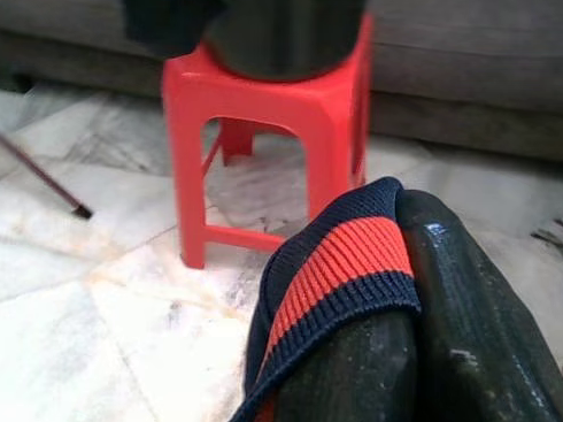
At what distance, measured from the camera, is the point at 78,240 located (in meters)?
1.00

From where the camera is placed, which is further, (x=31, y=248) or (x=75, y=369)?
(x=31, y=248)

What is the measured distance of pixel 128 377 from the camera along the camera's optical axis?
0.82 metres

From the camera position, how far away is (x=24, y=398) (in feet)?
2.62

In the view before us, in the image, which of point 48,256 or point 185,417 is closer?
point 185,417

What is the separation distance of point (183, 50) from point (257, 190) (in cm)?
56.3

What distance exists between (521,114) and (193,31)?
716 mm

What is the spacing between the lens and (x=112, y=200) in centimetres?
106.9

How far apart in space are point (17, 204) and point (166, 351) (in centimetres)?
51.2

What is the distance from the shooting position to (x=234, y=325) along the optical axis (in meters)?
0.87

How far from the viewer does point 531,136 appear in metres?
0.96

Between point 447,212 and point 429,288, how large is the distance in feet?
0.07

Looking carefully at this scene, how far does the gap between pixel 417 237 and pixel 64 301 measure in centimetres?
96.2

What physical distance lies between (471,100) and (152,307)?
74.6 cm

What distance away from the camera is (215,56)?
0.61 metres

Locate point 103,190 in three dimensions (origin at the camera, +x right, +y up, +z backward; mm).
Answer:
(-403, 46, -1090)

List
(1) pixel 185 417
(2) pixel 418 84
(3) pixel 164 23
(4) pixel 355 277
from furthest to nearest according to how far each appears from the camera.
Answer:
(2) pixel 418 84
(1) pixel 185 417
(3) pixel 164 23
(4) pixel 355 277

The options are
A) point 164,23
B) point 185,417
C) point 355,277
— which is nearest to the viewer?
point 355,277

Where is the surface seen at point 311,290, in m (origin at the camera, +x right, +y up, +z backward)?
(0.004, -0.011, -0.061)

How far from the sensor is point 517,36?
0.82m

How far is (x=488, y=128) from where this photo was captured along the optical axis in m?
0.97

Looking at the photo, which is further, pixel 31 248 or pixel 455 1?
pixel 31 248

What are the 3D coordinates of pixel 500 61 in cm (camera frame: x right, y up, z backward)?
(40.6, 27.7, -84.5)
